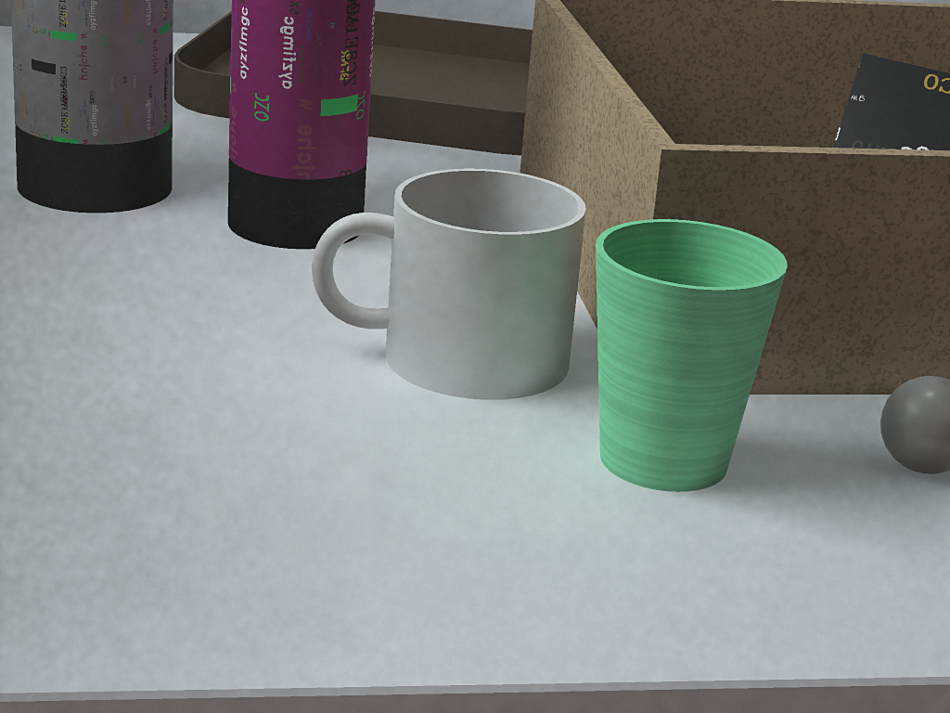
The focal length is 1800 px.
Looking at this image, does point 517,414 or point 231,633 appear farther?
point 517,414

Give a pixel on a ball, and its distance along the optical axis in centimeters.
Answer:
(918,424), 76.9 centimeters

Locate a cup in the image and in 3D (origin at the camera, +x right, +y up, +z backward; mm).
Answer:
(679, 346), at (82, 4, -723)

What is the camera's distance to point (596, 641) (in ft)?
2.14

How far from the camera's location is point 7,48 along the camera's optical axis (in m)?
1.29

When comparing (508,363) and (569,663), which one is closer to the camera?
(569,663)

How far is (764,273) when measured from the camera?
2.490ft

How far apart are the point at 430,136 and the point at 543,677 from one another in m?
0.59

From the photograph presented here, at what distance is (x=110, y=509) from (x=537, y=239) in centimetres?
22.3

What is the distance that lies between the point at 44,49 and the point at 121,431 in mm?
292

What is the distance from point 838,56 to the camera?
1101 mm

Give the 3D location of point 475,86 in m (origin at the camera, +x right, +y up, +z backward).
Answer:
(0.000, 0.192, -1.283)

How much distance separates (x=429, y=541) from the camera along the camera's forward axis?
27.83 inches

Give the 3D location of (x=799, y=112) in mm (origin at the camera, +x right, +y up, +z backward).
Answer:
(200, 150, -1113)

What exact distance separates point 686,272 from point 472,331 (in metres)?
0.10

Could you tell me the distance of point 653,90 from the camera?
1092 millimetres

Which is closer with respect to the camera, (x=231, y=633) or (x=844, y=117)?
(x=231, y=633)

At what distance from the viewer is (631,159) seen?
0.85 metres

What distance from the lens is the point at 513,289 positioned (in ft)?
2.64
